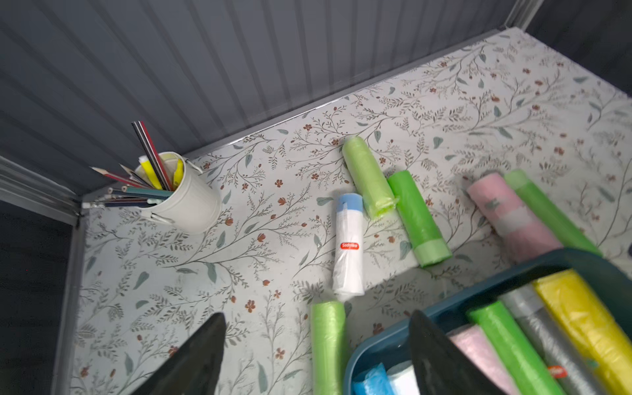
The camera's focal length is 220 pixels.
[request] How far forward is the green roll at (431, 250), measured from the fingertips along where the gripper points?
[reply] 191 millimeters.
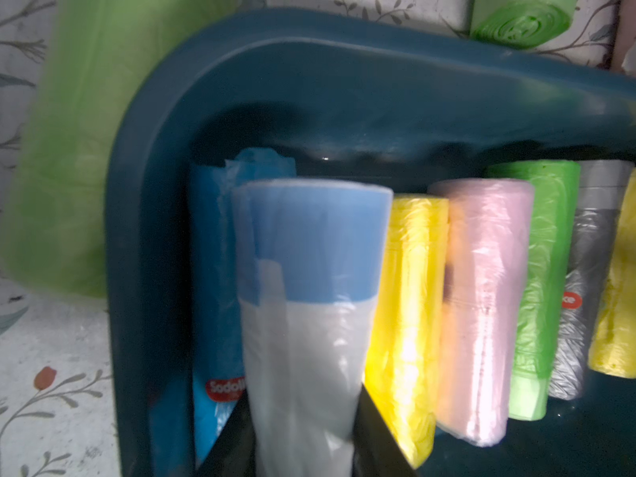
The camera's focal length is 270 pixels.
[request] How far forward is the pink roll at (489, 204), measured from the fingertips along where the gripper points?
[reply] 57 millimeters.
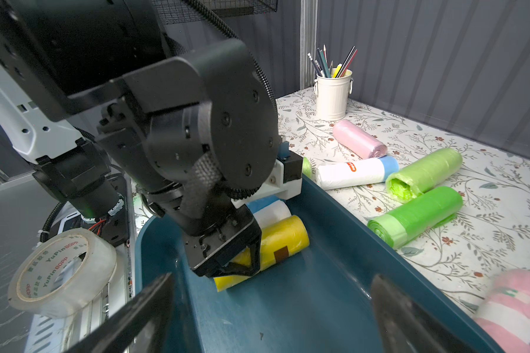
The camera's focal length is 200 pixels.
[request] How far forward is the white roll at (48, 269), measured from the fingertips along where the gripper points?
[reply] 131 millimeters.
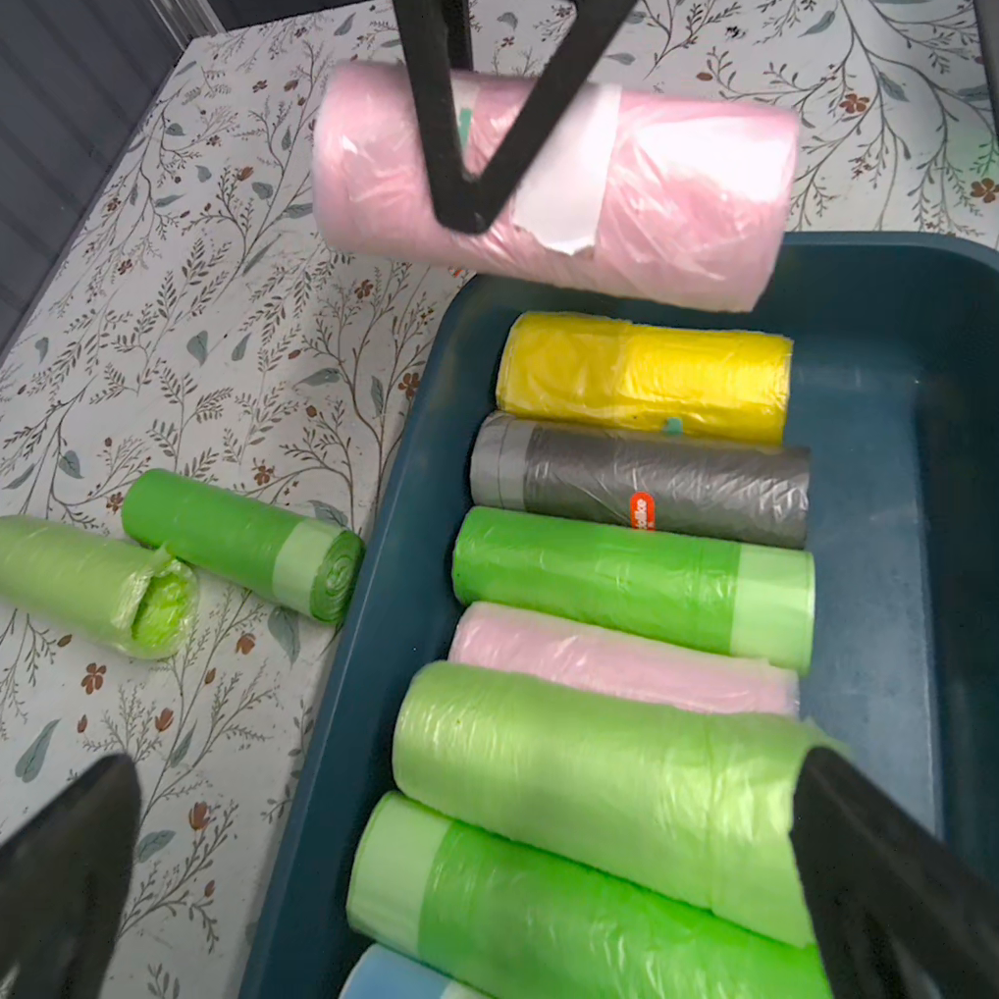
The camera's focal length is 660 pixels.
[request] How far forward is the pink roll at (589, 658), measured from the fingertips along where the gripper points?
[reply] 122 millimeters.
